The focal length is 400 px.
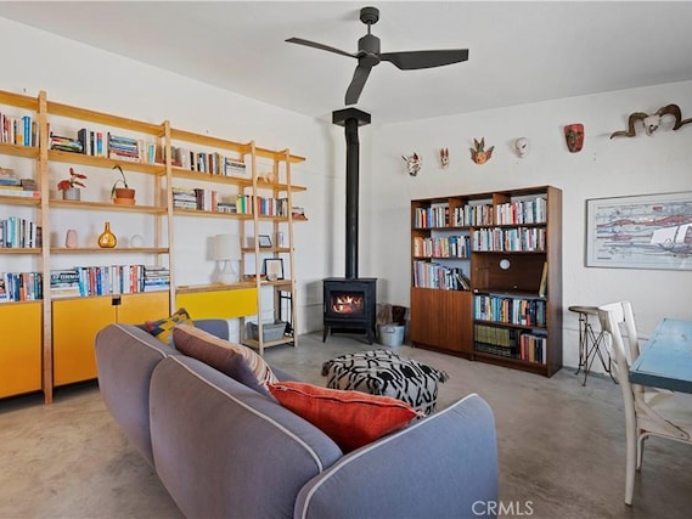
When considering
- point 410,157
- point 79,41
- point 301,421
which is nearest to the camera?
point 301,421

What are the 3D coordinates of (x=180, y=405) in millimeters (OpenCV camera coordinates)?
(-541, 476, 1286)

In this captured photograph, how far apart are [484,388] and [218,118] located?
3.71m

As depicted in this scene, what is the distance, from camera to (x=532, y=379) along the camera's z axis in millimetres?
3661

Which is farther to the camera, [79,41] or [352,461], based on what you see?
[79,41]

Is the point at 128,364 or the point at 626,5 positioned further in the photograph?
the point at 626,5

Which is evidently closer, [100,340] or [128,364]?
[128,364]

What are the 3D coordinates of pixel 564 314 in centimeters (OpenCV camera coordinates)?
(223, 56, 416)

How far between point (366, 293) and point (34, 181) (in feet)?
10.8

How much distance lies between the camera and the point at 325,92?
4296mm

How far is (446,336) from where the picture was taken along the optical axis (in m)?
4.43

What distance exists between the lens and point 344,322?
4775 millimetres

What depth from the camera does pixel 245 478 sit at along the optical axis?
95 cm

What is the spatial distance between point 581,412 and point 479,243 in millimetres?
1837

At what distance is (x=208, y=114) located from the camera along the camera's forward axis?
4.14m

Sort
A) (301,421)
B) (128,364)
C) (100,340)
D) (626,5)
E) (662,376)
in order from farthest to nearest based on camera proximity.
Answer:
1. (626,5)
2. (100,340)
3. (128,364)
4. (662,376)
5. (301,421)

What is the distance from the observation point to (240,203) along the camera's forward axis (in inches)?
162

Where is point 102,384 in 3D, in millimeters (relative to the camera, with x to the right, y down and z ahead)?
(-1319, 678, 2122)

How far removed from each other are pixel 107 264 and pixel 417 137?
3815 millimetres

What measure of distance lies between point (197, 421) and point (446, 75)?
370cm

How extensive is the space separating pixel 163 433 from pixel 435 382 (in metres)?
1.66

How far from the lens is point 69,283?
9.92 feet

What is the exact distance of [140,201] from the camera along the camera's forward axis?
12.0ft
